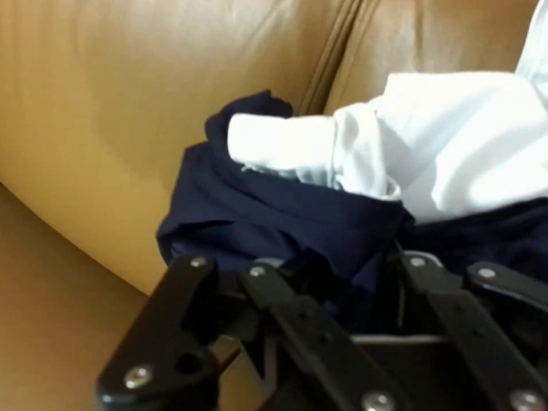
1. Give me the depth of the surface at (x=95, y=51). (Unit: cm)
42.9 centimeters
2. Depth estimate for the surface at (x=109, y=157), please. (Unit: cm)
47.4 centimeters
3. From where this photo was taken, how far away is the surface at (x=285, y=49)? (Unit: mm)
329 millimeters
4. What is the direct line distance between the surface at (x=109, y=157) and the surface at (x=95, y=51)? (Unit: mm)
113 millimeters
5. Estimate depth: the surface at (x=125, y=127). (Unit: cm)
44.3 centimeters
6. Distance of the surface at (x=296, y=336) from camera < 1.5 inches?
no
